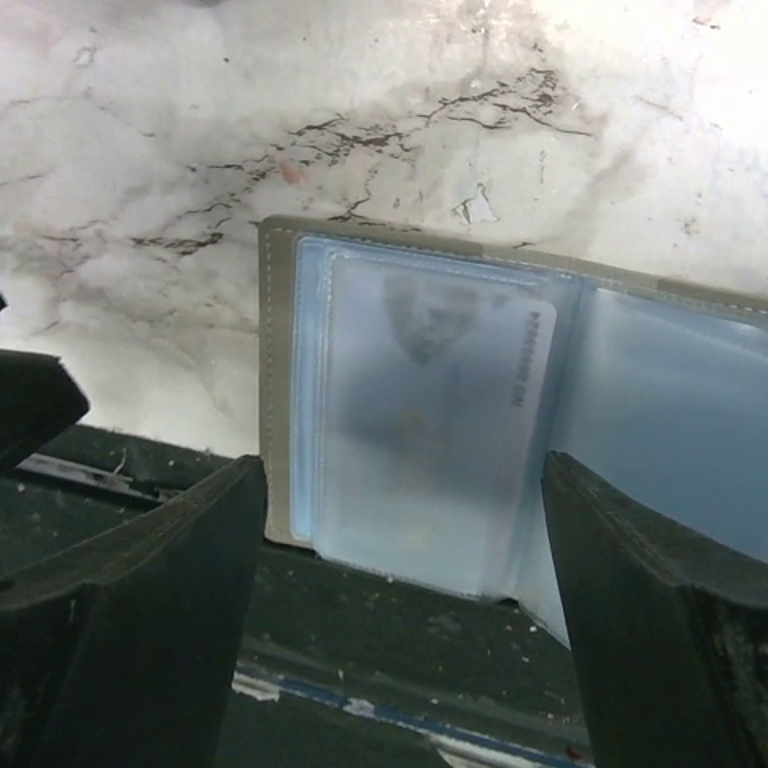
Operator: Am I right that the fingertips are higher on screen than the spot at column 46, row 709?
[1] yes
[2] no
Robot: 1
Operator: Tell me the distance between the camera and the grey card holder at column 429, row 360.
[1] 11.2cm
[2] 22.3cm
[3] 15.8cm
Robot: 3
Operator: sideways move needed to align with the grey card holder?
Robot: 0.7cm to the right
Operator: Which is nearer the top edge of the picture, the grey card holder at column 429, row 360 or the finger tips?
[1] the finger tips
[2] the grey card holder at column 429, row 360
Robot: 2
